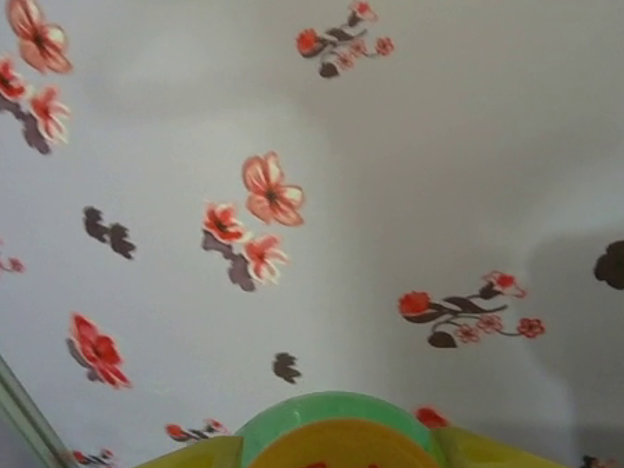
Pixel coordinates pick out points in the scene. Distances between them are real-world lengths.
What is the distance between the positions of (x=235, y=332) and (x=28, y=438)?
0.466 meters

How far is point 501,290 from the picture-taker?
0.433 metres

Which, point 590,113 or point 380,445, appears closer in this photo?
point 380,445

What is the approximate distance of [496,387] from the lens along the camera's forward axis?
1.578 ft

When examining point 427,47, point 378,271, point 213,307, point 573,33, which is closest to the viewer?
point 573,33

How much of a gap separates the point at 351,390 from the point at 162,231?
250 millimetres

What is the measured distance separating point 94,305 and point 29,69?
0.269 m

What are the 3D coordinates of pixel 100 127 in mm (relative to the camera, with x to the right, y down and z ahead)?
(-194, -97, 500)

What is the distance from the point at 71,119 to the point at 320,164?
0.247 metres

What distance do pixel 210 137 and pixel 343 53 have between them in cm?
14.0

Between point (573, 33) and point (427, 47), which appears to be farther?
point (427, 47)

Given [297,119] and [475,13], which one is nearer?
[475,13]

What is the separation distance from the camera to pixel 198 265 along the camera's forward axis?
54.1 cm

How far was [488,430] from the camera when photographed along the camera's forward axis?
50.9cm

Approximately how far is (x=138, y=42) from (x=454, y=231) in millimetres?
297

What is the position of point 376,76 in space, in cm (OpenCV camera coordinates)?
(4.6, -11.3, 38.7)

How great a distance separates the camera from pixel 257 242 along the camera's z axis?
499mm

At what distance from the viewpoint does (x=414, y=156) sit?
406 millimetres

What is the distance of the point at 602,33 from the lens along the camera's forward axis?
323mm

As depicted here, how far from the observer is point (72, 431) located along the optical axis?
31.42 inches

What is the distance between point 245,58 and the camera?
417 millimetres

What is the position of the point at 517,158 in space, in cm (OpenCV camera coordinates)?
(14.6, -5.4, 37.8)

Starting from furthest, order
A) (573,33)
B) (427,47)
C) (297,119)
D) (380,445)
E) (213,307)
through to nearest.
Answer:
(213,307), (297,119), (427,47), (573,33), (380,445)
